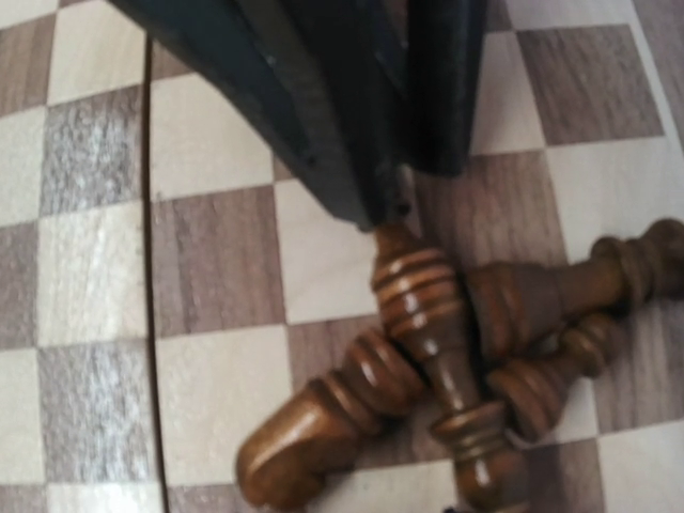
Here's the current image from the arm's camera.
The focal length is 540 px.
the spot at pixel x=431, y=348 or the spot at pixel x=534, y=42 nearer to camera
The spot at pixel x=431, y=348 is closer.

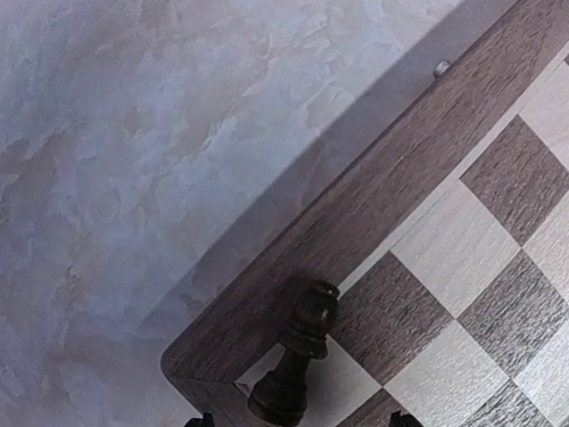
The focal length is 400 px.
the spot at pixel x=511, y=204 or the spot at pixel x=244, y=214 nearer to camera
The spot at pixel x=511, y=204 is closer.

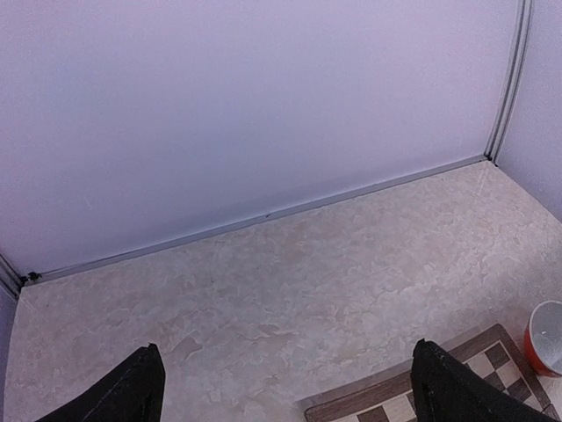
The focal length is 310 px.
the spot at pixel x=114, y=139 or the spot at pixel x=231, y=195 nearer to camera
The spot at pixel x=114, y=139 is closer.

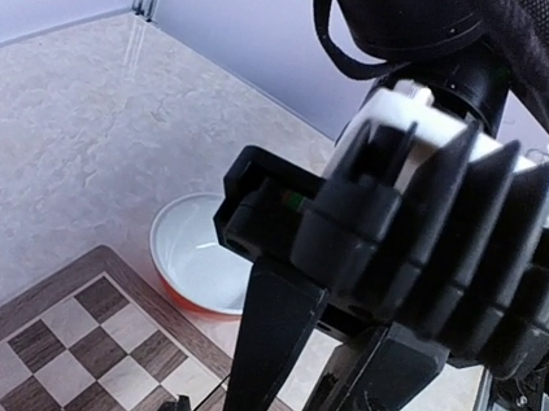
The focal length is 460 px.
the spot at pixel x=62, y=246 or the spot at pixel x=306, y=9 nearer to camera
The spot at pixel x=62, y=246 is closer.

